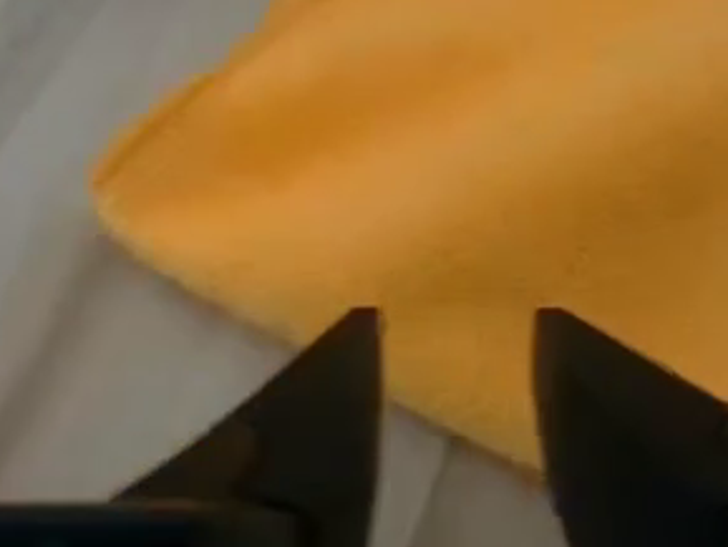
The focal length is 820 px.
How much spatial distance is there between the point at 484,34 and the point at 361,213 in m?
0.049

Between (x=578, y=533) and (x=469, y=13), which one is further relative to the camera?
(x=469, y=13)

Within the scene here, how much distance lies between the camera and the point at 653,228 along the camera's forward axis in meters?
0.149

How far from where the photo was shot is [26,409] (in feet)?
0.510

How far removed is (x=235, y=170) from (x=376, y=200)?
0.102 feet

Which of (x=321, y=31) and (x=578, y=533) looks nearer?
(x=578, y=533)

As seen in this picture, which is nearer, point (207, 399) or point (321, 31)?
point (207, 399)

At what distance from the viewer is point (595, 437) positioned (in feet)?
0.271

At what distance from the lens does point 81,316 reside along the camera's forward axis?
0.161m

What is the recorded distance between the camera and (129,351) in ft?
0.515

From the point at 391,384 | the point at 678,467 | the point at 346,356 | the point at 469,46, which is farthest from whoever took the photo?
the point at 469,46

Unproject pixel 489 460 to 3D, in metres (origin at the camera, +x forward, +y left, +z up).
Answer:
(0.140, -0.021, -0.031)

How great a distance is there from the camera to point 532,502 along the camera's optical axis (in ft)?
0.446

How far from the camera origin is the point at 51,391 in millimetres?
156

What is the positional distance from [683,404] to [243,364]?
0.305 ft

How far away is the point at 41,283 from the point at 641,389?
12.6 centimetres

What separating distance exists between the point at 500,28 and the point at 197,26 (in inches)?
2.75

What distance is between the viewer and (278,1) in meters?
0.185

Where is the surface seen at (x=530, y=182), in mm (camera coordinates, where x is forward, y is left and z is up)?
(151, -31, 17)

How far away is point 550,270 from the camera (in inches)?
5.84

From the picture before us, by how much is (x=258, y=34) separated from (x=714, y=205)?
0.103 meters

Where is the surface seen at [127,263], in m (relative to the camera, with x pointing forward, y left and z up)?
(0.165, 0.047, 0.002)

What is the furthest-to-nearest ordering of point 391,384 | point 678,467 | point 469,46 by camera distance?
1. point 469,46
2. point 391,384
3. point 678,467
